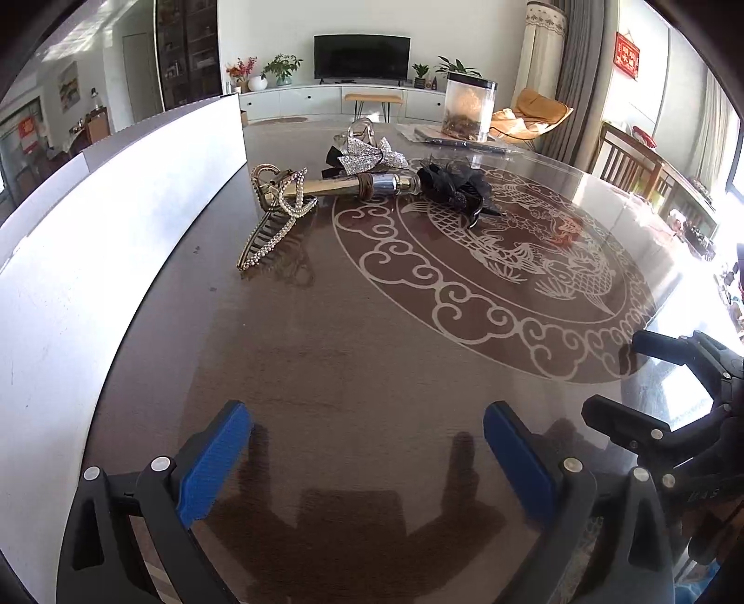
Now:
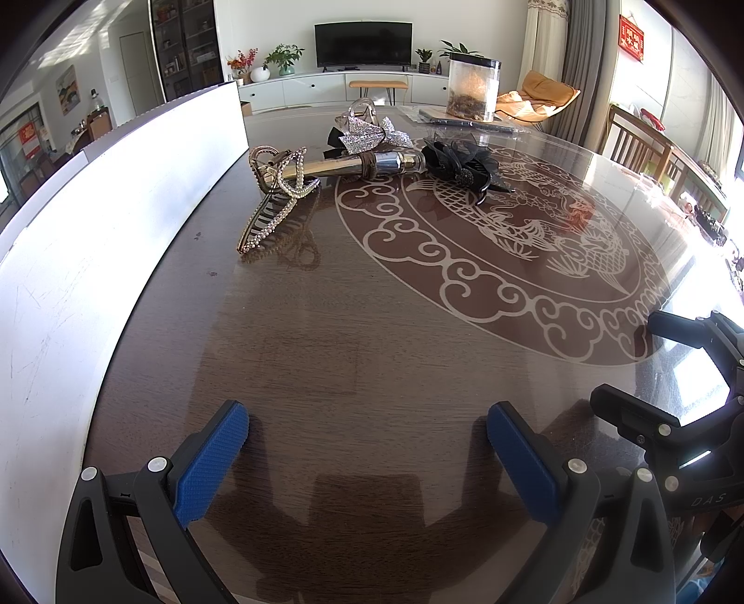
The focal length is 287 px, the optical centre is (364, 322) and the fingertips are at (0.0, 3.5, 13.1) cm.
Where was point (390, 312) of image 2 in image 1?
[384, 333]
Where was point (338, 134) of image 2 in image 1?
[337, 154]
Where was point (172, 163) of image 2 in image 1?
[172, 175]
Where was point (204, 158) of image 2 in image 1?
[203, 170]
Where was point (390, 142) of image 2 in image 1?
[387, 163]
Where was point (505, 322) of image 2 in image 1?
[494, 343]
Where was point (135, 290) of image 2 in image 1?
[135, 302]
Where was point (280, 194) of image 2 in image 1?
[279, 212]
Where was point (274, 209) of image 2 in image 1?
[272, 227]
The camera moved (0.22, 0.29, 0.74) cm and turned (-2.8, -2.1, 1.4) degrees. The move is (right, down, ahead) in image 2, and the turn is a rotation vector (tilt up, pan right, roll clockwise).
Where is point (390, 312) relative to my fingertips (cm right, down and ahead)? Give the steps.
Same point in image 1: (384, 333)
Lens distortion: small
Corrected for the turn = (384, 333) rotated by (2.8, 2.1, -1.4) degrees = (395, 318)
Disparity in y = 318 − 312 = 6 px, too small to triangulate
Depth by eye ≈ 14.9 cm
Right of the camera = (x − centre x) × depth ÷ focal length = (390 − 364) × 14.9 ÷ 287 = 1.3 cm
Down from the camera = (y − centre y) × depth ÷ focal length = (312 − 322) × 14.9 ÷ 287 = -0.5 cm
Offset = (right, down, depth) − fingertips = (1.3, -0.5, 14.9) − (0.0, 3.5, 13.1) = (1.3, -4.0, 1.8) cm
Would the fingertips close on that exact spot? no
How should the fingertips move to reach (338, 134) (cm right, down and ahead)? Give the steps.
Same point in image 1: (337, 154)
Lens distortion: too large to triangulate
Depth by eye ≈ 22.9 cm
Right of the camera ≈ -2.4 cm
Down from the camera ≈ -17.9 cm
Offset = (right, down, depth) − fingertips = (-2.4, -17.9, 22.9) − (0.0, 3.5, 13.1) = (-2.4, -21.4, 9.8) cm
Would the fingertips close on that exact spot? no
